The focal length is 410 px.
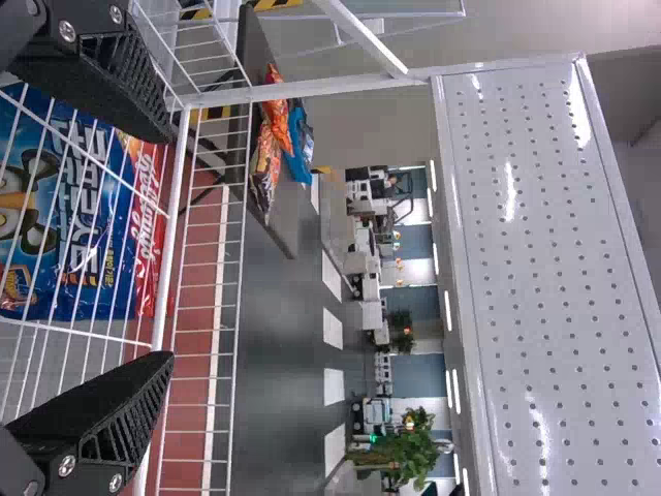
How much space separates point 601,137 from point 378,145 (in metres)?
1.967

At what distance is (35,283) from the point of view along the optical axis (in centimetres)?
41.6

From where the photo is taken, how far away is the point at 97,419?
0.367 ft

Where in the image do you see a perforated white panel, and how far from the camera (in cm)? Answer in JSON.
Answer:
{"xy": [548, 257], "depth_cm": 42.8}

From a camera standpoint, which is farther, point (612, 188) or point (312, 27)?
point (312, 27)

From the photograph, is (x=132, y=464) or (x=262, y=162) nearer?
(x=132, y=464)

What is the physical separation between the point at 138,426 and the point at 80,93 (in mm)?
103

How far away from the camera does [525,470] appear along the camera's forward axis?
0.364 metres

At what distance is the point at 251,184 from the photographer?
126.8 cm

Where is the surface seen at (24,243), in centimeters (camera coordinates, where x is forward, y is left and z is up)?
(41.6, 32.1, 0.2)

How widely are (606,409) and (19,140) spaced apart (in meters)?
0.643

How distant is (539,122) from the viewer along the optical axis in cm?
48.2

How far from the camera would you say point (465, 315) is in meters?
0.422

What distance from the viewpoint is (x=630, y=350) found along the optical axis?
387 millimetres

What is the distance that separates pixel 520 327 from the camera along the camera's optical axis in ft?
1.345

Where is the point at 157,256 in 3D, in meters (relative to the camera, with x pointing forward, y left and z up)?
(0.500, 0.219, -0.014)

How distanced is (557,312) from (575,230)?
0.307 ft

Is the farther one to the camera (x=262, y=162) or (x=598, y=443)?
(x=262, y=162)
